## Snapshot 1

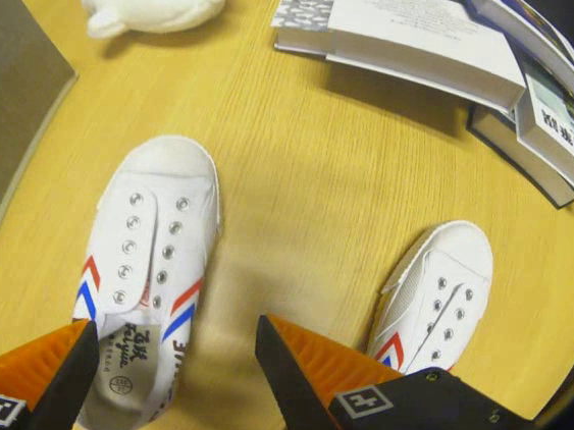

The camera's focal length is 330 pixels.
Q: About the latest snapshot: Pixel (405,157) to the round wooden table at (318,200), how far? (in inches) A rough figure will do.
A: They're about 4 inches apart.
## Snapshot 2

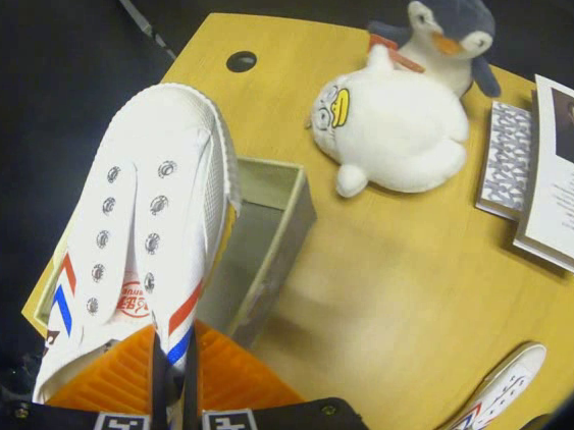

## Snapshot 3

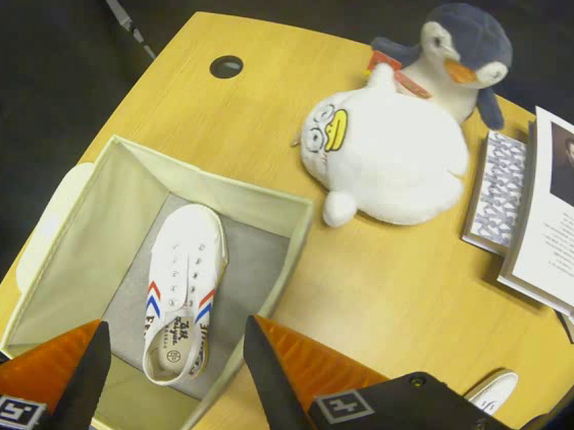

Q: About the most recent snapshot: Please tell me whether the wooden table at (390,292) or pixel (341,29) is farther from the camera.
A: Pixel (341,29) is deeper.
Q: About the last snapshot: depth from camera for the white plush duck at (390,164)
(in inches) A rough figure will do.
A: The depth is 13 inches.
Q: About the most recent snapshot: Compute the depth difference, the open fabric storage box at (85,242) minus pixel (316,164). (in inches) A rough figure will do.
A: -4 inches.
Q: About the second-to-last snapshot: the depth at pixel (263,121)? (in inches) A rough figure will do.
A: Somewhere near 20 inches.
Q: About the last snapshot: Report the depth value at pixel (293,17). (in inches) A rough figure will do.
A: 21 inches.
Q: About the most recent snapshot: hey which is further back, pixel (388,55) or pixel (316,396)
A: I think pixel (388,55).
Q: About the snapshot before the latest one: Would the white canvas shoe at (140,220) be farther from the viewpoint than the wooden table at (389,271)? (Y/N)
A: N
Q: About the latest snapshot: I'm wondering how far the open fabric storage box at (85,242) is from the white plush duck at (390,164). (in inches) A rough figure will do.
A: They're about 12 inches apart.
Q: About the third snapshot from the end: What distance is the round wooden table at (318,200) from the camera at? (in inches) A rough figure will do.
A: Estimated at 10 inches.
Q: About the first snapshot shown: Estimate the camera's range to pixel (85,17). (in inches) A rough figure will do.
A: About 12 inches.
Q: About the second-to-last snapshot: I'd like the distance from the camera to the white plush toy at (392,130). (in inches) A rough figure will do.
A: About 13 inches from the camera.
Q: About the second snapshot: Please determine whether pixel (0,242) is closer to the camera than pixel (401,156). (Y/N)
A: N
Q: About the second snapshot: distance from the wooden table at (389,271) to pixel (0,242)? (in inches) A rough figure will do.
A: The distance is about 36 inches.
